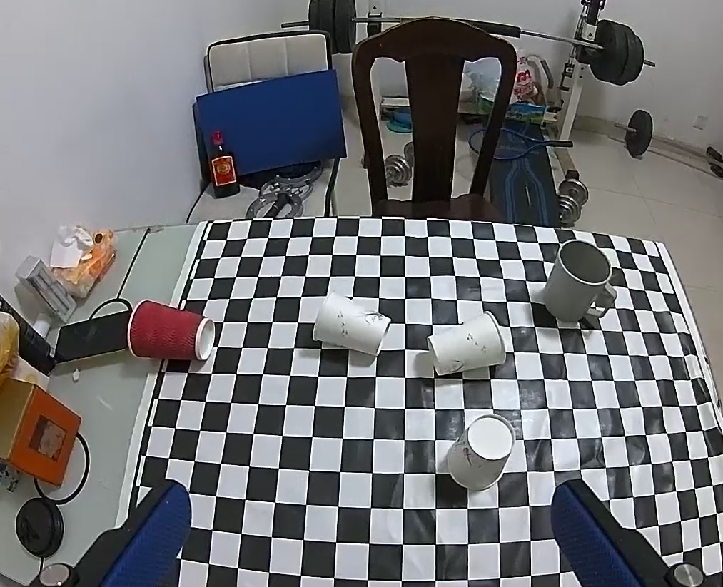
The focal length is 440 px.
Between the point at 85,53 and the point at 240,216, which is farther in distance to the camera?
the point at 240,216

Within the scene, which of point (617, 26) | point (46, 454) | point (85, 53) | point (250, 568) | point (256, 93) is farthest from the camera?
point (617, 26)

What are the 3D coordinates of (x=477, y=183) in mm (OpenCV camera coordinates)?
(354, -346, 1294)

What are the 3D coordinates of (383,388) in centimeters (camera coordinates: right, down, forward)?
(3.0, 12.7, 57.8)

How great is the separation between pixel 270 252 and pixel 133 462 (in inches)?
16.00

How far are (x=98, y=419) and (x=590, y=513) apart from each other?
2.219 ft

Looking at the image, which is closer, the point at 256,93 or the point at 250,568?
the point at 250,568

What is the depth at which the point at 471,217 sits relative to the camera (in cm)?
126.8

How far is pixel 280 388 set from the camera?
586mm

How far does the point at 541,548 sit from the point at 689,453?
0.284 m

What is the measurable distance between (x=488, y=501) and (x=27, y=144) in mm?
926

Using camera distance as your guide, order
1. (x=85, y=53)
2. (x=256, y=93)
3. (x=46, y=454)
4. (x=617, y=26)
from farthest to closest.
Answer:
(x=617, y=26), (x=256, y=93), (x=85, y=53), (x=46, y=454)

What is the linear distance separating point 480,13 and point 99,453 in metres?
2.396

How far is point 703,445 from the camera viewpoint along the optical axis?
48.4 cm

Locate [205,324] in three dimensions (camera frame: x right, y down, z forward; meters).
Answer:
(-0.225, 0.041, 0.603)

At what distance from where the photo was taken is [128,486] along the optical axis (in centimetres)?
49.9

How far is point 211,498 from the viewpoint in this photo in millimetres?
490

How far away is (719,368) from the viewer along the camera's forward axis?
133.8 cm

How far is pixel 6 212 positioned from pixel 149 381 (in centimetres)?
39.9

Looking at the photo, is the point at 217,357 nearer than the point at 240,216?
Yes

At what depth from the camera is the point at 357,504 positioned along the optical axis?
1.586ft

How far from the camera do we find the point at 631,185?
80.30 inches

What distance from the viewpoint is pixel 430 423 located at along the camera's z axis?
0.544 metres
